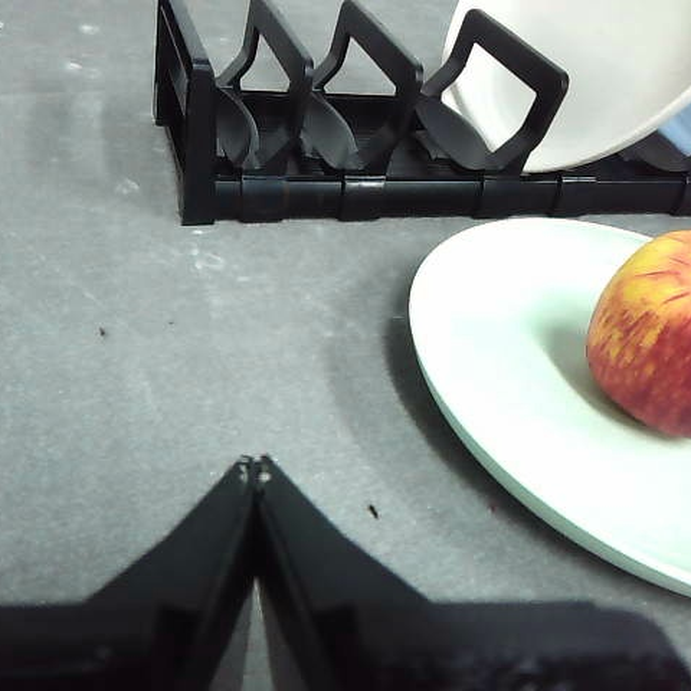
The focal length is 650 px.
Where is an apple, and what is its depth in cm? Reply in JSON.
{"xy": [654, 353], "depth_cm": 22.9}
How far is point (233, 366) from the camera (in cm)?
26.0
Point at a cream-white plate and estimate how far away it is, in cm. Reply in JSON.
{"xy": [618, 74], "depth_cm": 35.0}
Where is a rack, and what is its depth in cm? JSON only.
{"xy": [360, 187], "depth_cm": 34.1}
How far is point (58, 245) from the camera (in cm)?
30.0
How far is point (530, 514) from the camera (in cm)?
22.7
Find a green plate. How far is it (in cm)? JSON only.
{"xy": [504, 373], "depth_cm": 27.3}
